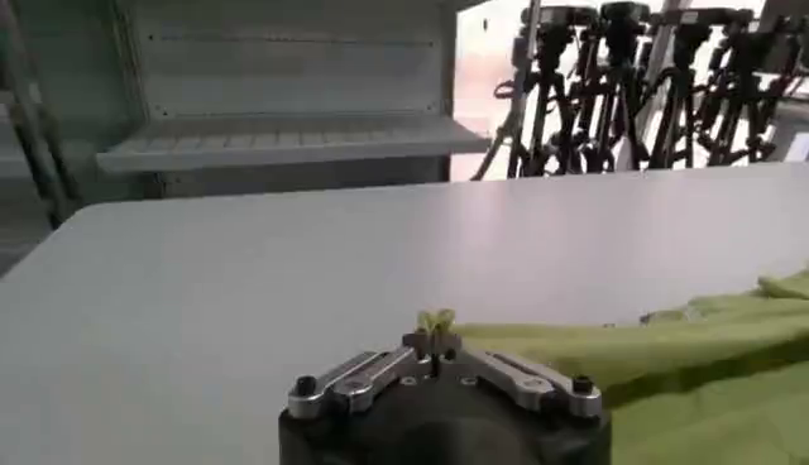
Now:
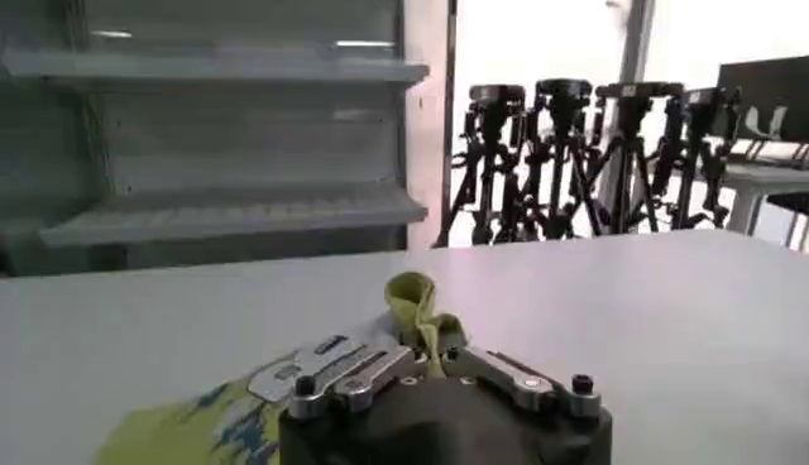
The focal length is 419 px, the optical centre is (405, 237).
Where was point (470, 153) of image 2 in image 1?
[517, 82]
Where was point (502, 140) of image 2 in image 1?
[559, 69]
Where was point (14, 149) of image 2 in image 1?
[65, 62]
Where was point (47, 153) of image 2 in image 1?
[91, 68]
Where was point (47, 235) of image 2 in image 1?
[103, 160]
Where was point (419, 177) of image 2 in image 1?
[466, 106]
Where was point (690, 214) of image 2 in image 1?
[733, 150]
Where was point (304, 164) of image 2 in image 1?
[348, 90]
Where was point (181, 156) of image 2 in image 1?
[220, 76]
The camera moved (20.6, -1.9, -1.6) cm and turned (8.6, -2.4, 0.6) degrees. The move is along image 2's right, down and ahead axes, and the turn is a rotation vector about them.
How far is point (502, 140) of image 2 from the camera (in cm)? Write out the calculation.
In image 1: (559, 69)
Lens distortion: small
Without the rotation = (559, 69) rotated by (-8.6, 2.4, -0.6) degrees = (570, 135)
Shift in x = 570 − 502 = 68 px
Pixels from centre = 570 − 405 = 165 px
Depth = (focal length × move right − pixels from centre × move ahead) / shift = (419 × 20.6 − 165 × (-1.6)) / 68 = (8631.4 − (-264)) / 68 = 8895.4 / 68 = 130.8 cm
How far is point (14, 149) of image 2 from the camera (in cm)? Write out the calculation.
In image 1: (65, 62)
Lens distortion: small
Without the rotation = (65, 62) rotated by (-8.6, 2.4, -0.6) degrees = (107, 139)
Shift in x = 107 − 14 = 93 px
Pixels from centre = 107 − 405 = -298 px
Depth = (focal length × move right − pixels from centre × move ahead) / shift = (419 × 20.6 − (-298) × (-1.6)) / 93 = (8631.4 − 476.8) / 93 = 8154.6 / 93 = 87.7 cm
